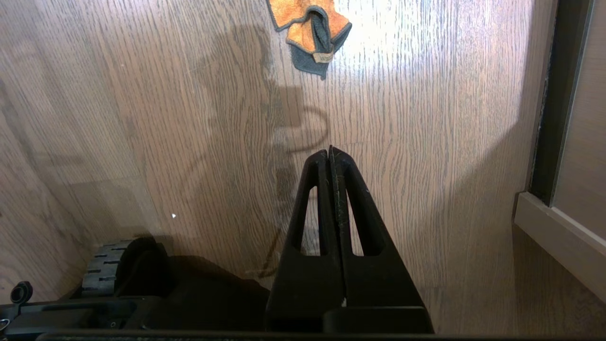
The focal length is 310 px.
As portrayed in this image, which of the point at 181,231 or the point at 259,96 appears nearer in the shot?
the point at 259,96

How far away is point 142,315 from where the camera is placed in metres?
0.350

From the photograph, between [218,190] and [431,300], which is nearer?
[218,190]

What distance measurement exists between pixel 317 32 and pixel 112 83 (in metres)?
0.305

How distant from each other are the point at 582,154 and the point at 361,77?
299mm

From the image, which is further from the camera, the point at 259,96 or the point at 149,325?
the point at 259,96

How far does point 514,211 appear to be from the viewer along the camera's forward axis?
1.664 ft

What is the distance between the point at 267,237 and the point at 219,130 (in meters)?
0.202

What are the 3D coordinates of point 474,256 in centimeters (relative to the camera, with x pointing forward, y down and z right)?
(54.5, 16.5, 31.6)

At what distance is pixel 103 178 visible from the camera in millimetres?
499

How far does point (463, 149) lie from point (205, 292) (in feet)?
1.525

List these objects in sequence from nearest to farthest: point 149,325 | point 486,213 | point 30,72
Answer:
point 149,325, point 30,72, point 486,213

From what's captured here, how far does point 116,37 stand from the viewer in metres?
0.419

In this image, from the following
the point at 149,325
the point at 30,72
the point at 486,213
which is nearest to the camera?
the point at 149,325

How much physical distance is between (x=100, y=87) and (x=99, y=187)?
0.168 meters

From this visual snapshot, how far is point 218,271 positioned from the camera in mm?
563

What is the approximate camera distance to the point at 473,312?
1.937 ft

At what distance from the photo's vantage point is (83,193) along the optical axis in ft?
1.675

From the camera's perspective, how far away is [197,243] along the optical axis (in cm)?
54.2

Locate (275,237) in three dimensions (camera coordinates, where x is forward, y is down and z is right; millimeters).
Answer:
(535, 126, -45)

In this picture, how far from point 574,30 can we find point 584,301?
1.722 ft

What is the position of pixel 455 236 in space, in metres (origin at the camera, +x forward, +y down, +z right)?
(0.530, 0.124, 0.273)

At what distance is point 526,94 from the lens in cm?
43.6
